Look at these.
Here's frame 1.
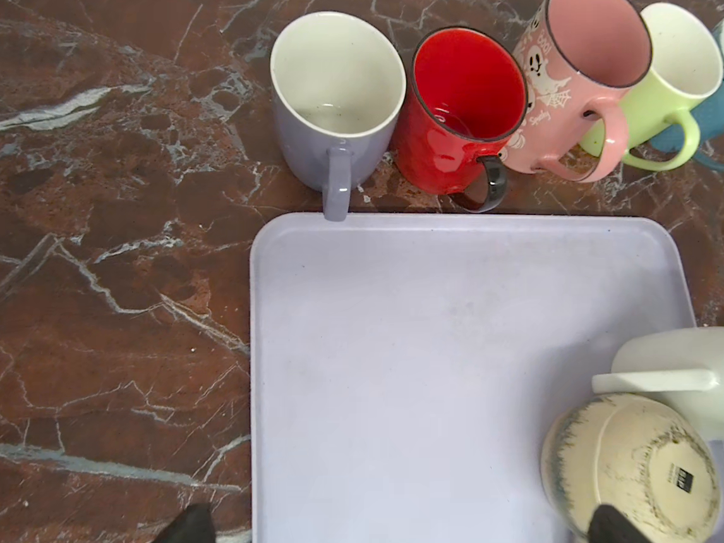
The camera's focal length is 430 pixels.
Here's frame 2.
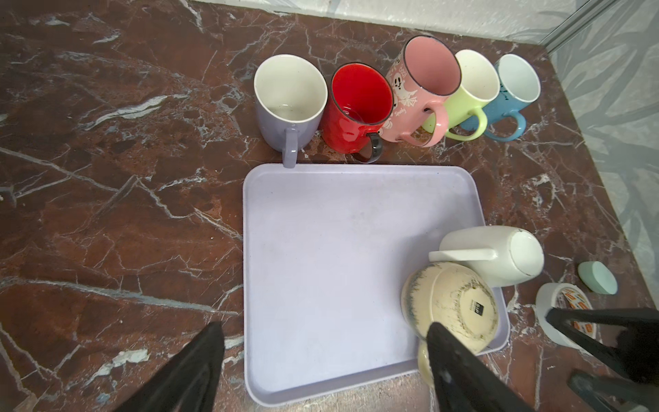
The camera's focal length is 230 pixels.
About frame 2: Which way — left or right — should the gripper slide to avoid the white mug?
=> left
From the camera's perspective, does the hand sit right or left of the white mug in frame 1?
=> left
